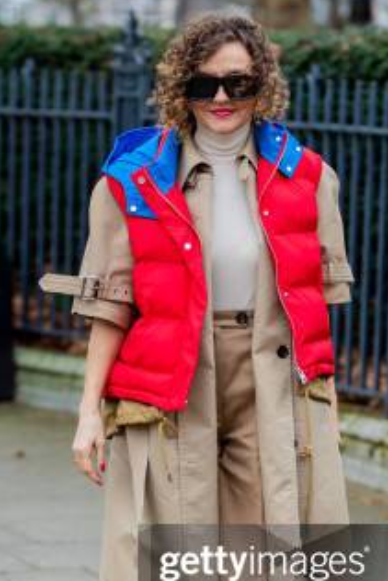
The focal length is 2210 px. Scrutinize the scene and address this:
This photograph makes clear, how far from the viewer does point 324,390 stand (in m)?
5.16

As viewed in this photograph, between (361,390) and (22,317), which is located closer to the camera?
(361,390)

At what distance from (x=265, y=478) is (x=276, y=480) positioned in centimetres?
3

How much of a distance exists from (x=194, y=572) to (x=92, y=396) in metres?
0.47

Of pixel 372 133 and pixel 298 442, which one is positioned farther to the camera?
pixel 372 133

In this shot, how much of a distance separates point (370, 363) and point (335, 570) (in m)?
5.74

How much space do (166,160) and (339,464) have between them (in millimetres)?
821

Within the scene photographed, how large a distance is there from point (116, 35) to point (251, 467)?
7983 mm

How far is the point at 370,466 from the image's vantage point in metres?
10.1

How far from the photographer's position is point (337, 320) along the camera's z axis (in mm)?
10769

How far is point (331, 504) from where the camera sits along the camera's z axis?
5.14 m

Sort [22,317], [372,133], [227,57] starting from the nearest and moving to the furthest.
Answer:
[227,57]
[372,133]
[22,317]

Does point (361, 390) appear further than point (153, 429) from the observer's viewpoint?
Yes

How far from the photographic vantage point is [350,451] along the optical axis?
1030 cm

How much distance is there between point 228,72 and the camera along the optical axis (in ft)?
16.5

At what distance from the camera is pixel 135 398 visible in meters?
5.05

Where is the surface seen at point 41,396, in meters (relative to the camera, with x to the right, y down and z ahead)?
(-0.87, 0.60, 12.54)

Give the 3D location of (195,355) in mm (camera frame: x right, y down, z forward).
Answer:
(4, 146, 4948)

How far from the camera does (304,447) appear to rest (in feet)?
16.7

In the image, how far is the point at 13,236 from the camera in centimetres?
1284

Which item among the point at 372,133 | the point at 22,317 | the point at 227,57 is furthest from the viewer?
the point at 22,317

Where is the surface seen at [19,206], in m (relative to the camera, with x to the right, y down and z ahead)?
(-1.02, -0.49, 13.03)

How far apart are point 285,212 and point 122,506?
30.9 inches
